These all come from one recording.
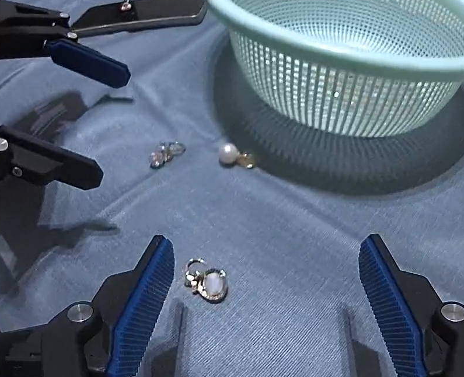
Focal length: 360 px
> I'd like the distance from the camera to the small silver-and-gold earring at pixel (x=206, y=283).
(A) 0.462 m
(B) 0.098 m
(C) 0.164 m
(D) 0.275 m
C
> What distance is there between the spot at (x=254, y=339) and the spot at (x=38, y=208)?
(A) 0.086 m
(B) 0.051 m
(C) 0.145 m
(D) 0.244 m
C
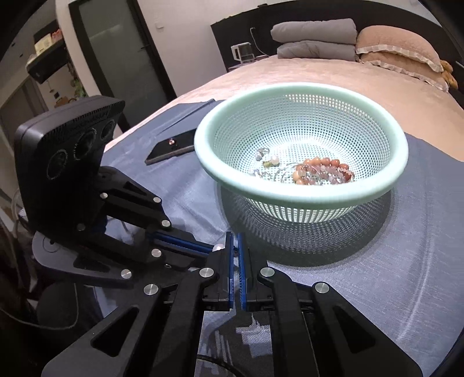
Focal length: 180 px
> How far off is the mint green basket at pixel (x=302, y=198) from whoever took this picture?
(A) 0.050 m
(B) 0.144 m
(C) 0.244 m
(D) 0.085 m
D
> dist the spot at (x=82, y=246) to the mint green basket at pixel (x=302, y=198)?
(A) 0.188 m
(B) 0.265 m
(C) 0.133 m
C
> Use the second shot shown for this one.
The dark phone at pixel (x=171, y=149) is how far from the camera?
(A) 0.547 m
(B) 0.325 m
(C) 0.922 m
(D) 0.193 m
B
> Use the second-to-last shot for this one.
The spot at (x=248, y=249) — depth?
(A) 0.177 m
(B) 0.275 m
A
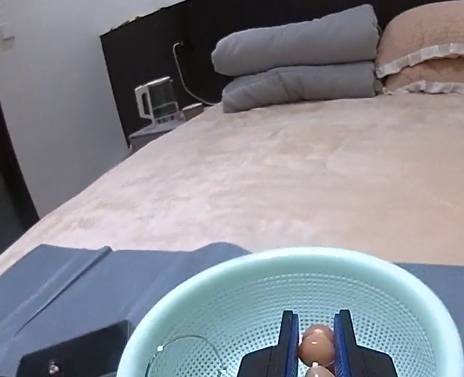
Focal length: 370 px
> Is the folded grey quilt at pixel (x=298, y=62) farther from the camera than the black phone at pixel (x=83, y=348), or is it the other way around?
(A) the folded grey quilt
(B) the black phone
A
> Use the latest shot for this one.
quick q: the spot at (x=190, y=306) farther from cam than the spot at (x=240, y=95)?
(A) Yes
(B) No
B
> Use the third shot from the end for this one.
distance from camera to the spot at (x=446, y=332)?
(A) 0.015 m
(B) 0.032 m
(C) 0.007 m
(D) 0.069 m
D
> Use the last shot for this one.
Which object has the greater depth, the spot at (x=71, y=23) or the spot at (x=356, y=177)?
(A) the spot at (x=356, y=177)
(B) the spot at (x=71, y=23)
B
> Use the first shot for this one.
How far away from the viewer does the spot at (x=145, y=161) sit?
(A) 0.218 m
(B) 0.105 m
A
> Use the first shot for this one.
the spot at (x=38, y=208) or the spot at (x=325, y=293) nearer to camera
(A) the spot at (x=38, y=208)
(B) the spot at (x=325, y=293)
B
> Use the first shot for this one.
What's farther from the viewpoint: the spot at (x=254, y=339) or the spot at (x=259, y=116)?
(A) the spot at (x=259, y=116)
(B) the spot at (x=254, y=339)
A
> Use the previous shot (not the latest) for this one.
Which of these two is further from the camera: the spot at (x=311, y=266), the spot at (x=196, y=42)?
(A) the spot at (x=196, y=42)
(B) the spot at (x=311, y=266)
A
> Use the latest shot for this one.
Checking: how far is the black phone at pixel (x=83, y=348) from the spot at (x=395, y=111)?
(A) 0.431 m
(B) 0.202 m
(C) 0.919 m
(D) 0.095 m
C
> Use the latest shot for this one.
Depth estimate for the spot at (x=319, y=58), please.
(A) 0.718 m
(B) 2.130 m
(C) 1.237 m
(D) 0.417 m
C
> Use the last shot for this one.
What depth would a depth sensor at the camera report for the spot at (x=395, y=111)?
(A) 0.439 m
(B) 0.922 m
B
